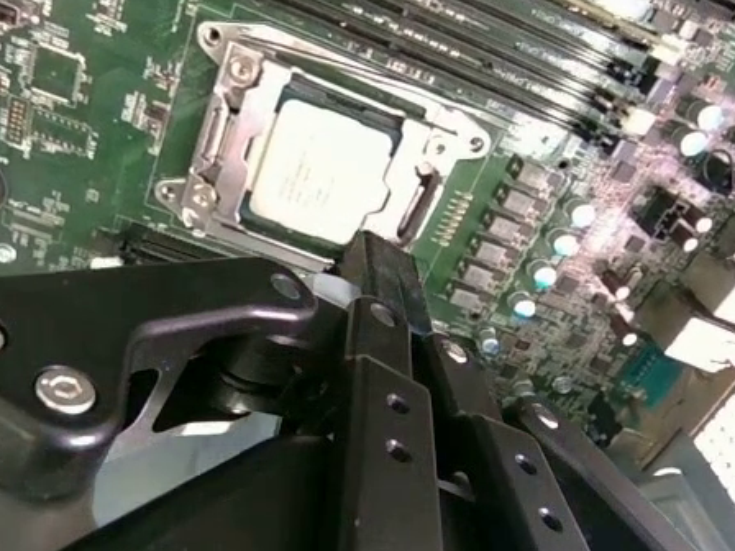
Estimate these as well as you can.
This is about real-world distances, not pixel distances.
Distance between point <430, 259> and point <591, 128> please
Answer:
7.1 centimeters
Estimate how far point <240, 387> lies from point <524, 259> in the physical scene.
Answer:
16.6 centimeters
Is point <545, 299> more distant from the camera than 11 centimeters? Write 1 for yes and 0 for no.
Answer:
1
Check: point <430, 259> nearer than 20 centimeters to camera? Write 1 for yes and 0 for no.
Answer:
0
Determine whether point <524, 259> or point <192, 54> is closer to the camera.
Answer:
point <192, 54>
